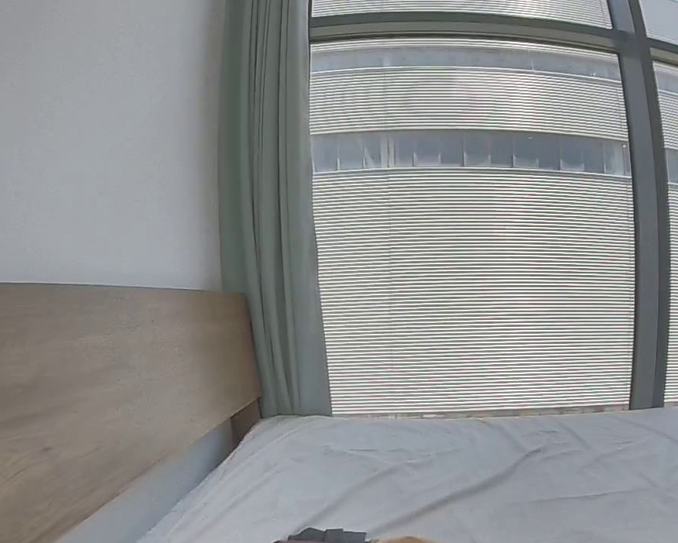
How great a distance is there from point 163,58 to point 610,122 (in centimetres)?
173.5

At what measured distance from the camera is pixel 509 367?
1.480 m

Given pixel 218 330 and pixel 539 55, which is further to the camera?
pixel 539 55

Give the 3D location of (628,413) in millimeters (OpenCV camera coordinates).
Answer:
(1104, 492, 1217)

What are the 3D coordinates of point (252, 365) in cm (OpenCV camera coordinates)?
(-32.3, 33.4, 144.8)

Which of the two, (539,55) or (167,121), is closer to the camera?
(167,121)

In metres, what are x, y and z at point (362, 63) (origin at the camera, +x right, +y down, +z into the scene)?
(0.083, -0.904, 1.711)

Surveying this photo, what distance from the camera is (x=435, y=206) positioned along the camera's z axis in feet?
5.232

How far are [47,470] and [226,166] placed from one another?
4.072 feet

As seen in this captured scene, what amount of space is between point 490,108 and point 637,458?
4.724 ft

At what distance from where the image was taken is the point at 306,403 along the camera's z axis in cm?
144.9

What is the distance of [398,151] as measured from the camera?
164.1 cm

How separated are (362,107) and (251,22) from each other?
0.565m

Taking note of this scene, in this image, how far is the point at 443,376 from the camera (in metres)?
1.505

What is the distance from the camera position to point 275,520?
27.29 inches

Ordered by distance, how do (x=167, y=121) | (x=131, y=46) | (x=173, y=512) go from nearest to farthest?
(x=173, y=512), (x=131, y=46), (x=167, y=121)

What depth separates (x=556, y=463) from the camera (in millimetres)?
858

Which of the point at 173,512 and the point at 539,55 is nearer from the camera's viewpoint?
the point at 173,512

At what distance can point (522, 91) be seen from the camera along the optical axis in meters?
1.608

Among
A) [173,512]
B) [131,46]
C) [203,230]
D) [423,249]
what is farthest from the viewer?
[423,249]

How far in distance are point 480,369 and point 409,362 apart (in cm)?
28.9

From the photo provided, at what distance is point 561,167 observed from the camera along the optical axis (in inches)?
61.10

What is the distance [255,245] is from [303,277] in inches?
8.47
